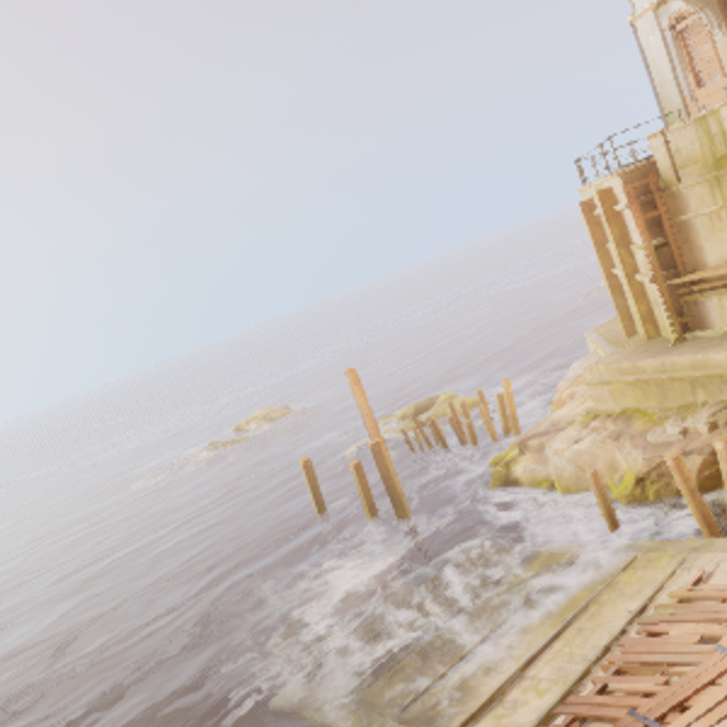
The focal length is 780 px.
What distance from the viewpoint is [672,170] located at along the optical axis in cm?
1998

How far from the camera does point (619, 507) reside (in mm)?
19701

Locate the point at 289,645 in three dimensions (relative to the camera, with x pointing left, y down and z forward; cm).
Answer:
(174, 715, 1998)

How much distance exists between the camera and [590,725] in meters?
11.5

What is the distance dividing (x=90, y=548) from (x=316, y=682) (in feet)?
105

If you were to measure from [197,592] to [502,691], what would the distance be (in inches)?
737

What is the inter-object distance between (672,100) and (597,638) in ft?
62.0

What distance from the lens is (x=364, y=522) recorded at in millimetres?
30057

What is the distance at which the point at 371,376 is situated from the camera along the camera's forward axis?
238 ft

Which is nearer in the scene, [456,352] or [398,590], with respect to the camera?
[398,590]

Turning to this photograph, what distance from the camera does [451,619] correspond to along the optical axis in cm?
1733

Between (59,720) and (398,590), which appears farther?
(59,720)

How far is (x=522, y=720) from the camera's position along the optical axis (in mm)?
12567

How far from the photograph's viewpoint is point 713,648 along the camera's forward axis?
11.0m

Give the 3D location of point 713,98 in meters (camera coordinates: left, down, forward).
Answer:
(-11.26, -8.47, 23.64)

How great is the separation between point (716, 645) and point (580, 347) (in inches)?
1448

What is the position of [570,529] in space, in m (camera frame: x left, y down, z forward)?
(-5.79, 4.56, 20.85)

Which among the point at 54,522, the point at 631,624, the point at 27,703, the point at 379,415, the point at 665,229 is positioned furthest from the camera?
the point at 54,522

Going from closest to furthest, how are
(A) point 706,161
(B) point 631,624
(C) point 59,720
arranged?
1. (B) point 631,624
2. (A) point 706,161
3. (C) point 59,720

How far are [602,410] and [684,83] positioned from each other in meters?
11.4

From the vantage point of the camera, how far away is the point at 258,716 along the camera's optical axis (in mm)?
18750

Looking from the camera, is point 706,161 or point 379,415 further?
point 379,415

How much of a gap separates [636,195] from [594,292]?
45874 mm
